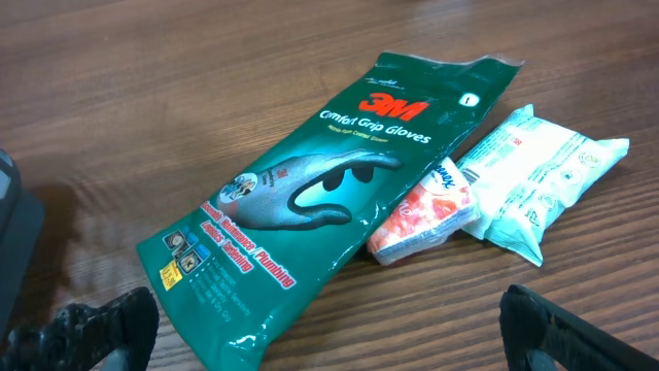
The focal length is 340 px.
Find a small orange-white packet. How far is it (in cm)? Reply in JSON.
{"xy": [438, 207], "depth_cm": 20.1}
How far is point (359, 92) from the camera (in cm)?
30.1
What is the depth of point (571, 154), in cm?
22.6
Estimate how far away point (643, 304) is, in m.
0.193
